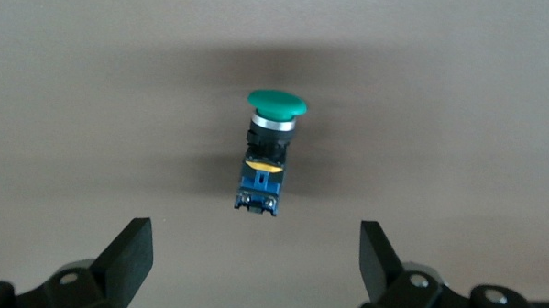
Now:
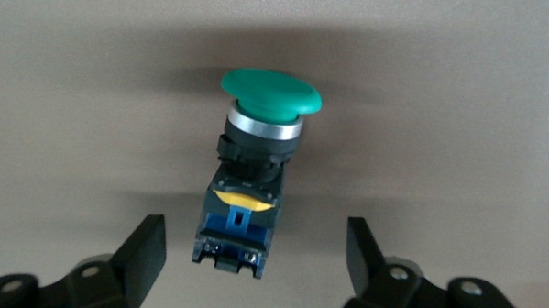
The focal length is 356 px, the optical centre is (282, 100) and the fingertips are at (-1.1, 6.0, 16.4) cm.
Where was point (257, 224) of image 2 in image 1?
[272, 181]
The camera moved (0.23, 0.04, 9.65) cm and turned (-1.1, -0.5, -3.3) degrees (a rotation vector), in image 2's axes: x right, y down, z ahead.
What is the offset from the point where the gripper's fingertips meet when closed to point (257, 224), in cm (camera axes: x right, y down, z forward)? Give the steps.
Same point in image 1: (272, 181)
Lens distortion: small
Corrected for the turn = (272, 181) rotated by (1.1, 0.5, 3.3) degrees = (271, 173)
Parallax in y = 173 - 224 = -51 px
Pixels from centre = 173 - 100 = 73 px
Depth = (focal length * move down - pixels from centre * move ahead) / parallax = (356 * 0.04 - 73 * 9.65) / (-51) = (14.24 - 704.45) / (-51) = -690.21 / (-51) = 13.5 cm
Right of the camera = (x - centre x) * depth / focal length = (257 - 282) * 13.5 / 356 = -0.9 cm
Down from the camera = (y - centre y) * depth / focal length = (224 - 100) * 13.5 / 356 = 4.7 cm
Offset = (right, down, depth) - fingertips = (-0.9, 4.7, 13.5) - (-1.1, 6.0, 16.4) = (0.2, -1.3, -2.9) cm
Between the fingers? maybe
